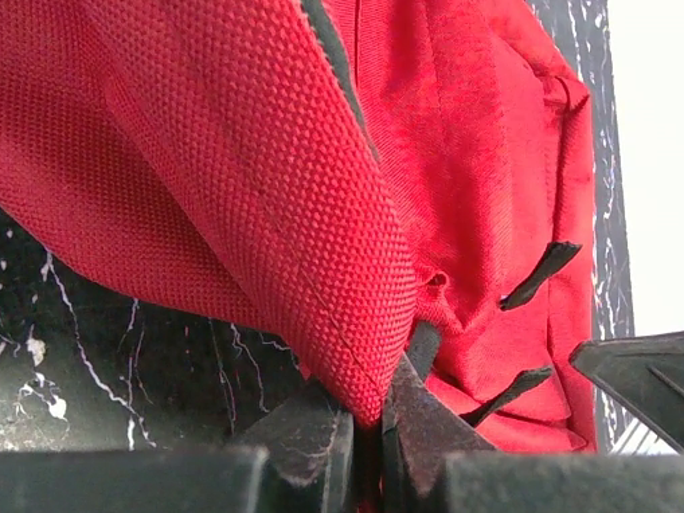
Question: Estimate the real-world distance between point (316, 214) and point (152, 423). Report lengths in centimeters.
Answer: 18.3 centimeters

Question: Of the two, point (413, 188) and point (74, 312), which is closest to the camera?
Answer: point (74, 312)

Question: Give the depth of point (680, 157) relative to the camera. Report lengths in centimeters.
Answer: 65.8 centimeters

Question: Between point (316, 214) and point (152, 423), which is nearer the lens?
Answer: point (316, 214)

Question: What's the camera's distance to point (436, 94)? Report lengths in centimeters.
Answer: 25.3 centimeters

